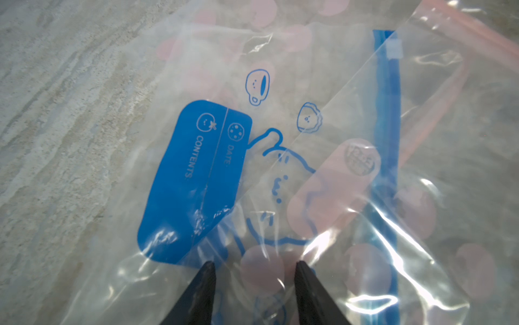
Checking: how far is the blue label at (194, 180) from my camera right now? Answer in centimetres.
It's about 11.5 centimetres away.
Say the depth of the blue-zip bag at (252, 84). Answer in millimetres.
I'd say 139 millimetres.
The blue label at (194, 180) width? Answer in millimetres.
Maybe 53 millimetres.
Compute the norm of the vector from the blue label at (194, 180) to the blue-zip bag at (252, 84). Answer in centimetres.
About 7.9 centimetres apart.
